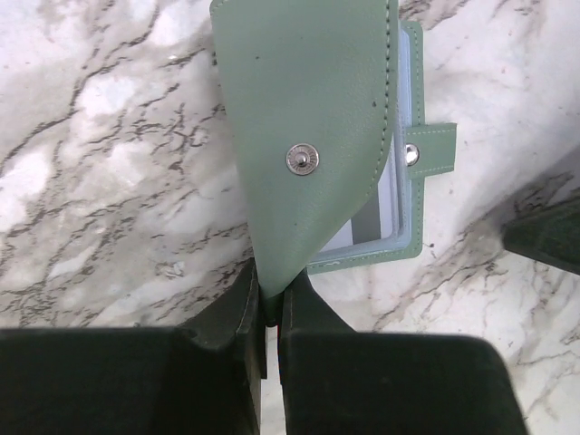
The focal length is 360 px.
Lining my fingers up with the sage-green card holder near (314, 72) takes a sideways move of 1.2 cm right.
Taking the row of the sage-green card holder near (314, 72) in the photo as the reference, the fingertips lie below it.
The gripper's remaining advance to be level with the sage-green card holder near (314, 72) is 0.6 cm.
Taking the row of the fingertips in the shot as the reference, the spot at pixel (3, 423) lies below it.
